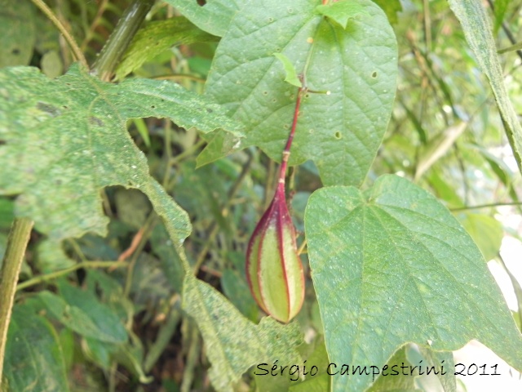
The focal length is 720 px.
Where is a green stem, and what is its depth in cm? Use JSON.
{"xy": [68, 271], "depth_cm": 32.5}
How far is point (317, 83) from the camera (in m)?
0.23
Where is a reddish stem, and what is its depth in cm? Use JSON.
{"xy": [289, 140], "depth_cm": 22.5}
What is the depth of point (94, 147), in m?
0.18
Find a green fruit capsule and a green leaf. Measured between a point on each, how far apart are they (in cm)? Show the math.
Green fruit capsule: pixel (276, 262), depth ≈ 21.8 cm
Green leaf: pixel (159, 42), depth ≈ 24.1 cm
Difference in the image plane ≈ 8.1 cm
Depth difference = 24.1 − 21.8 = 2.3 cm
Straight-line distance = √(difference in the image plane² + depth difference²) = √(8.1² + 2.3²) = 8.4 cm
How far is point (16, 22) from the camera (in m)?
0.33
